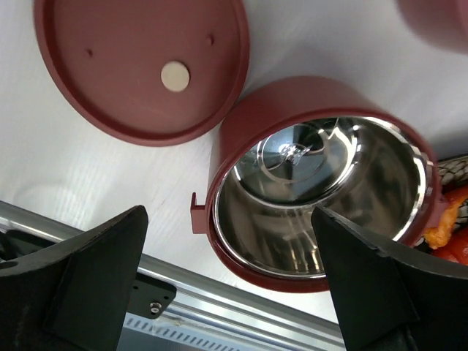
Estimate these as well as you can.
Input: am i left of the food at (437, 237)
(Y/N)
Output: Y
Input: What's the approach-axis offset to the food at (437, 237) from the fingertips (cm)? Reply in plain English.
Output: That'd be 5.8 cm.
